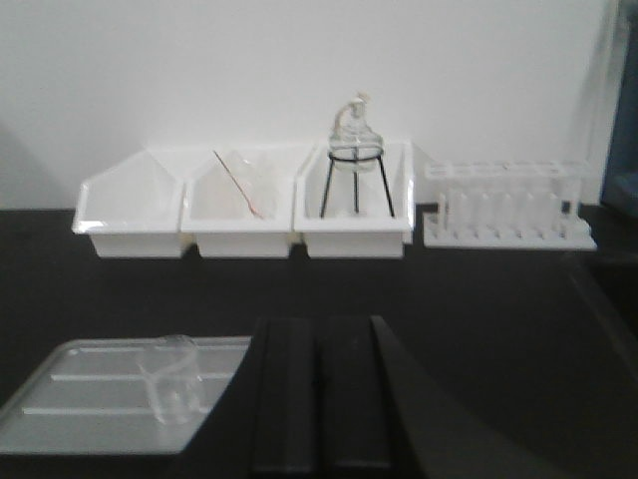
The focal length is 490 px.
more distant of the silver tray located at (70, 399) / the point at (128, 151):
the point at (128, 151)
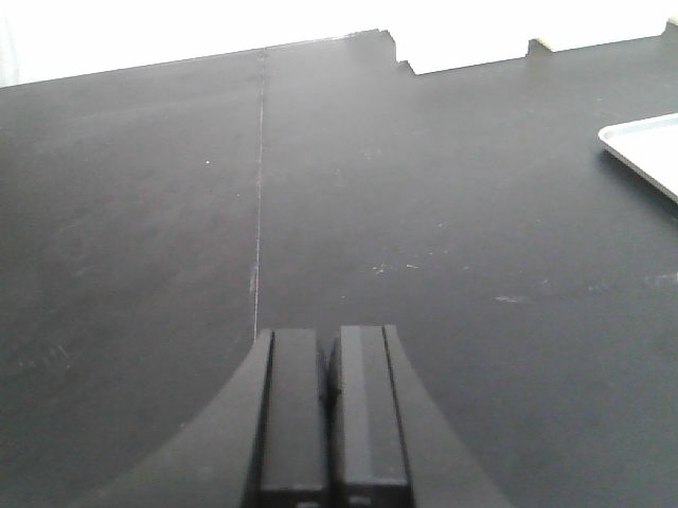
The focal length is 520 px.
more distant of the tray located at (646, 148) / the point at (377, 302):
the tray located at (646, 148)
